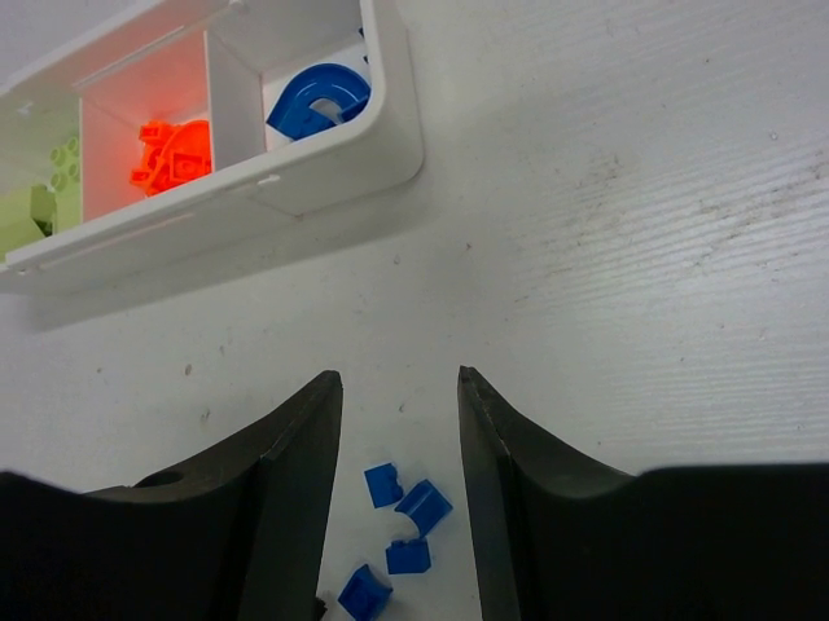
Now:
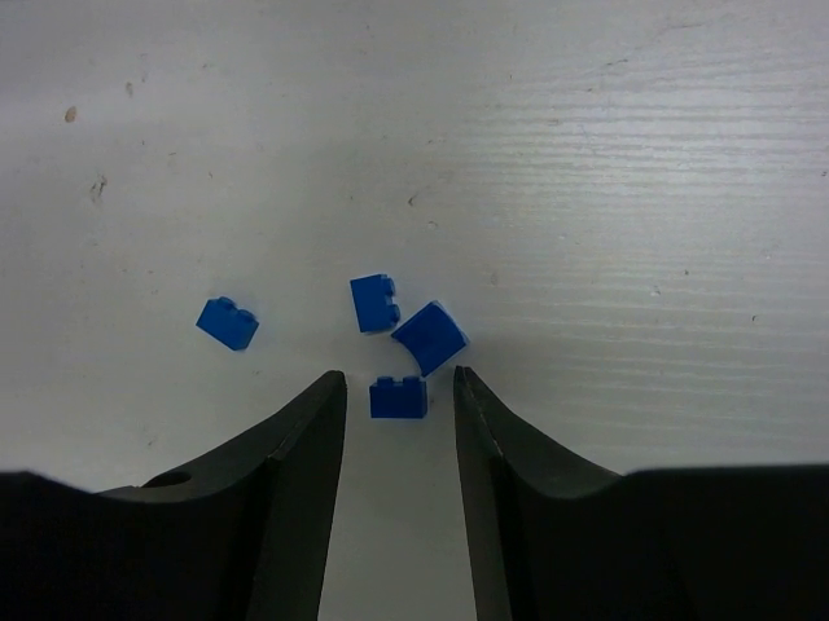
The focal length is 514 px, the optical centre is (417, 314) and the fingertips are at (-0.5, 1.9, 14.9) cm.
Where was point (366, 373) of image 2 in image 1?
[382, 541]
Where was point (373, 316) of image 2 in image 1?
[383, 495]
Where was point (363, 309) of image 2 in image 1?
[375, 491]
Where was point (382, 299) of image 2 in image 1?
[388, 482]
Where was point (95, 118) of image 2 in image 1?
[203, 370]
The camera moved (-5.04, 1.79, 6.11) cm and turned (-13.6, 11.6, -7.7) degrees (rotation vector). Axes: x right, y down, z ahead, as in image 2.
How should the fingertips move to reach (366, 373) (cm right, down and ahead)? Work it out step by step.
Same point in image 1: (382, 541)
Lens distortion: small
Without the rotation = (382, 541) rotated by (13.6, -11.6, 7.7) degrees = (259, 399)
Disparity in x = 259 - 366 = -107 px
Pixels from centre = 259 - 417 = -158 px
Depth = (focal length * move right - pixels from centre * move ahead) / disparity = (514 * (-5.04) - (-158) * 6.11) / (-107) = (-2590.56 - (-965.38)) / (-107) = -1625.18 / (-107) = 15.2 cm
Right of the camera = (x - centre x) * depth / focal length = (366 - 417) * 15.2 / 514 = -1.5 cm
Down from the camera = (y - centre y) * depth / focal length = (373 - 314) * 15.2 / 514 = 1.7 cm
Offset = (right, down, depth) - fingertips = (-1.5, 1.7, 15.2) - (-0.5, 1.9, 14.9) = (-1.0, -0.2, 0.3) cm
Between the fingers? yes
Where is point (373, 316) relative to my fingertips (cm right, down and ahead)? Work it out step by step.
Same point in image 1: (383, 495)
Lens distortion: small
Without the rotation = (383, 495) rotated by (13.6, -11.6, 7.7) degrees = (264, 357)
Disparity in x = 264 - 373 = -109 px
Pixels from centre = 264 - 417 = -153 px
Depth = (focal length * move right - pixels from centre * move ahead) / disparity = (514 * (-5.04) - (-153) * 6.11) / (-109) = (-2590.56 - (-934.83)) / (-109) = -1655.73 / (-109) = 15.2 cm
Right of the camera = (x - centre x) * depth / focal length = (373 - 417) * 15.2 / 514 = -1.3 cm
Down from the camera = (y - centre y) * depth / focal length = (316 - 314) * 15.2 / 514 = 0.1 cm
Offset = (right, down, depth) - fingertips = (-1.3, 0.1, 15.2) - (-0.5, 1.9, 14.9) = (-0.8, -1.8, 0.3) cm
Between the fingers? no
